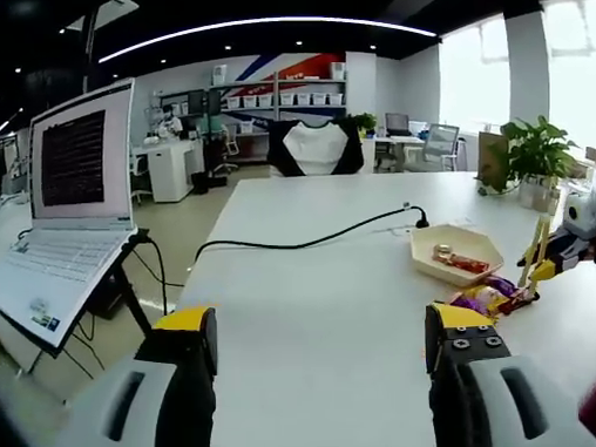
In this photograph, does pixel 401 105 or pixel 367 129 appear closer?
pixel 367 129

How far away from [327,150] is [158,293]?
4.701ft

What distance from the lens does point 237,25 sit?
3.201 metres

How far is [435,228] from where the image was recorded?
0.503 metres

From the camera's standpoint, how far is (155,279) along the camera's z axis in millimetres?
1600

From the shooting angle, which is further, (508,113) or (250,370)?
(508,113)

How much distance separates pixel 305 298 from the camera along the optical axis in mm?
379

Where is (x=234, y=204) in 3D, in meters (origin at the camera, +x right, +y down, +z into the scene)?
(-0.210, -0.059, 0.789)

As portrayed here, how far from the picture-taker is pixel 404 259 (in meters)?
0.454

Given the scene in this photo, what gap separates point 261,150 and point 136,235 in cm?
474.1

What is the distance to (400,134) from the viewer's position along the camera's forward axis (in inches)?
116.92

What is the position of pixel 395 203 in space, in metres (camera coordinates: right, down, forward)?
(0.310, -0.060, 0.739)

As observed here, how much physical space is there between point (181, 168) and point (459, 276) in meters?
3.450

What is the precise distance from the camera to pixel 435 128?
8.050 feet

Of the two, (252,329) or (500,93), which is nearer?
(252,329)

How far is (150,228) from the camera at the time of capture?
2375mm

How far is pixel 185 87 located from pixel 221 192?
2.962m
